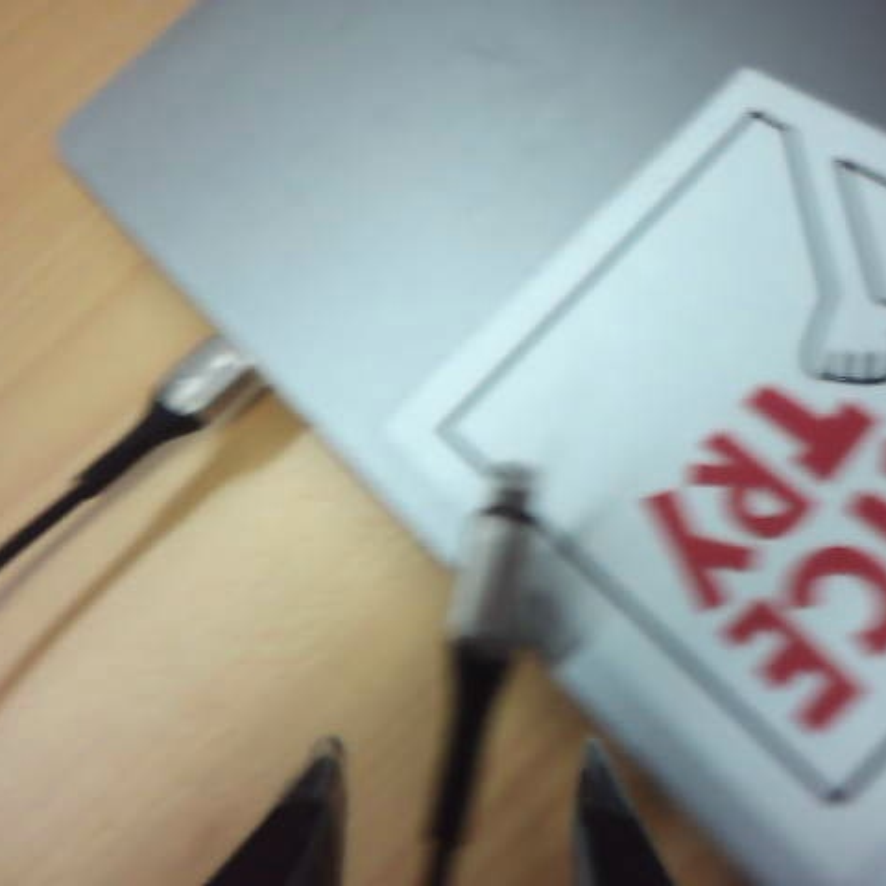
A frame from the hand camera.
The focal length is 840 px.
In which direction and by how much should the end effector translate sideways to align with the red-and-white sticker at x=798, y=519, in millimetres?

44 right

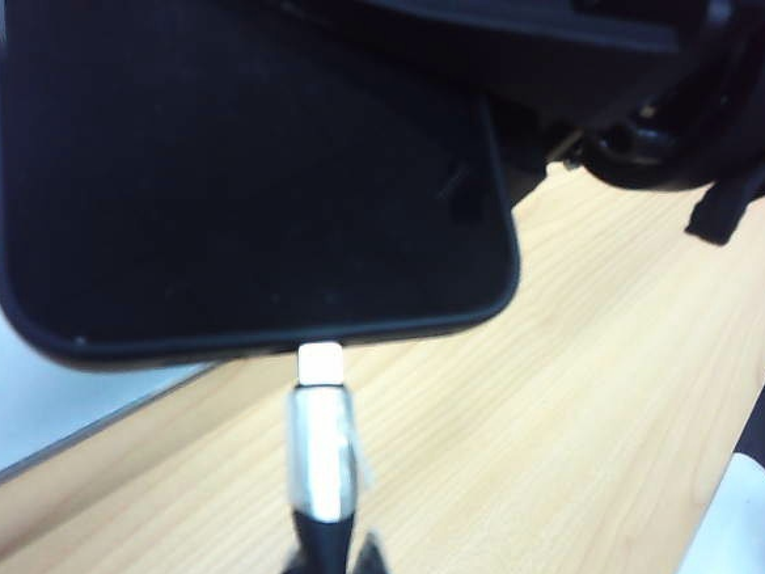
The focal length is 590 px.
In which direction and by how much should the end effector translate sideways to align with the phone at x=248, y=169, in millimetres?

13 left

